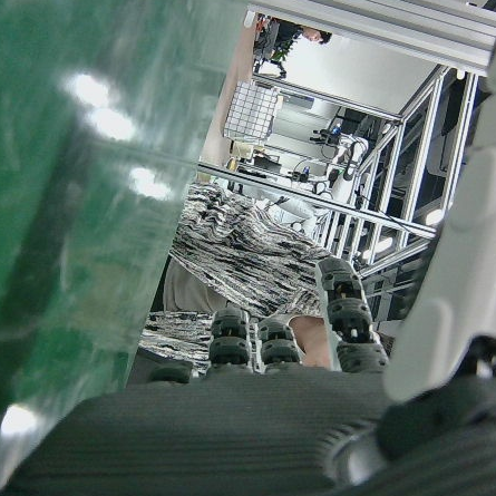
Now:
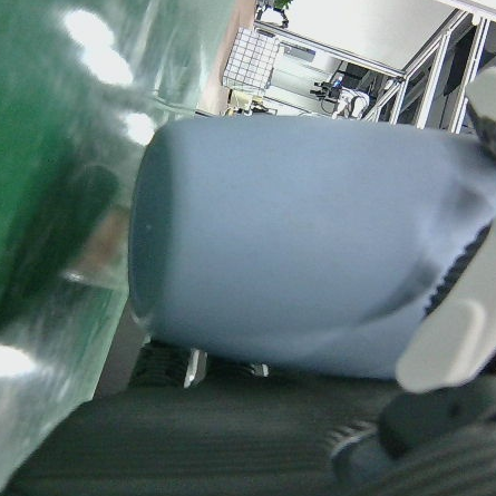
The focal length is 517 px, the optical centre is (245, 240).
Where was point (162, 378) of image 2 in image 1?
hidden
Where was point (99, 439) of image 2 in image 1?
on the gripper
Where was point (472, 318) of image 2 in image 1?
moved
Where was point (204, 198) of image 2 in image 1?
moved
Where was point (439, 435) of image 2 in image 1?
on the gripper
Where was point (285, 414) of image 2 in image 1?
on the gripper
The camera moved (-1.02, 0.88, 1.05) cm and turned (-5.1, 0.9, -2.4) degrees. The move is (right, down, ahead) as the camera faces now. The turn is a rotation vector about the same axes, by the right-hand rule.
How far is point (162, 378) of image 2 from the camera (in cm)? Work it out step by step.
Match in image 1: hidden, so can't triangulate
Estimated depth ≈ 15.2 cm
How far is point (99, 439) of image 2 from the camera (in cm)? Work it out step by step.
Match in image 1: it moves with the camera, so can't triangulate
Estimated depth ≈ 9.4 cm
